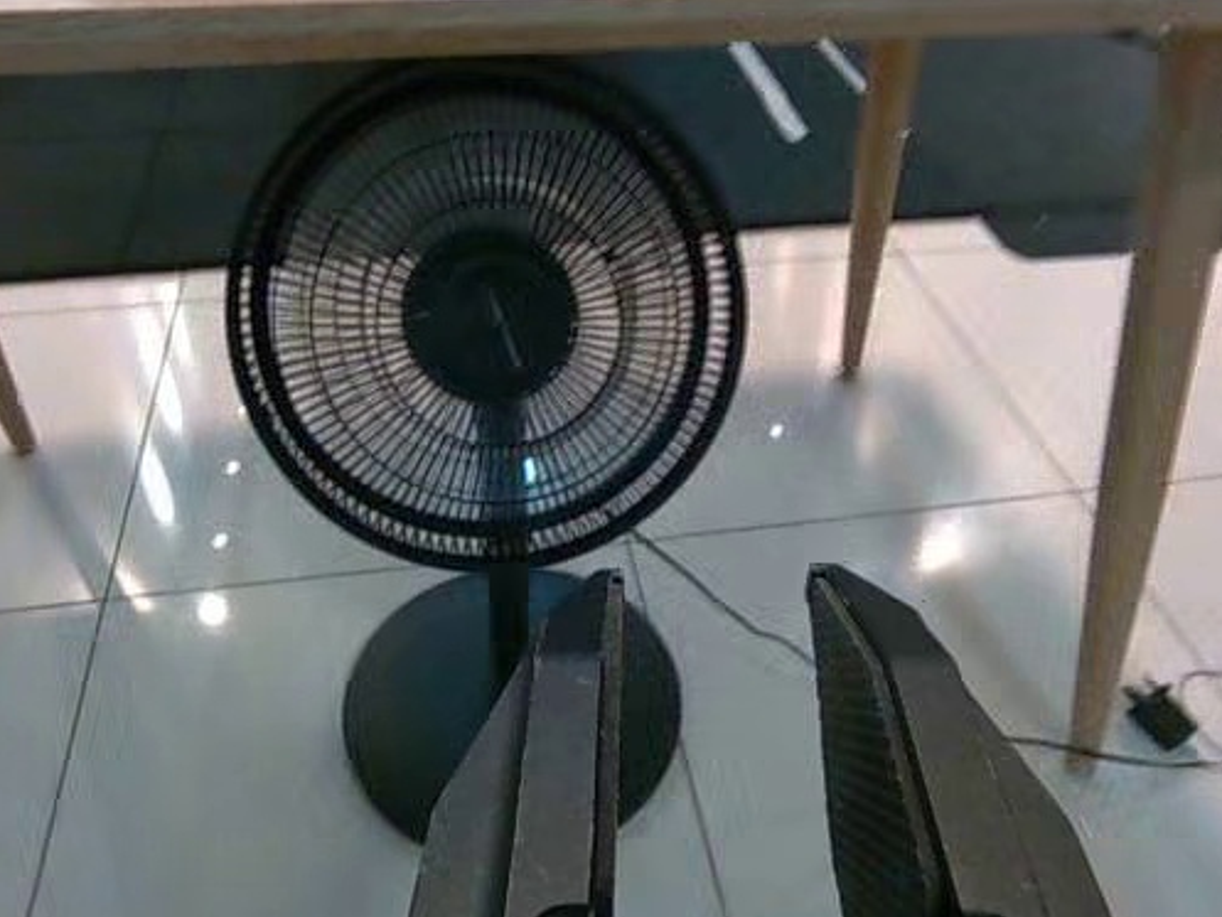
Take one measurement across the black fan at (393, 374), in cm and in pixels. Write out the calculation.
Actual size ≈ 27.8 cm
Endpoints: (233, 256), (613, 536)
Size in pixels = √((613 - 233)² + (536 - 256)²) = 472 px
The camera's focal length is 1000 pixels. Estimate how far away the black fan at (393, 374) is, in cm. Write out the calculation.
Depth = focal length · actual size / size in pixels = 1000 · 27.8 / 472 = 58.9 cm
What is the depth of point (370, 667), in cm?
93.0
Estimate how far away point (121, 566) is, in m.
1.037
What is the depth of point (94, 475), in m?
1.124
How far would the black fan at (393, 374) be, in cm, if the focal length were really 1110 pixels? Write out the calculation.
Depth = focal length · actual size / size in pixels = 1110 · 27.8 / 472 = 65.4 cm
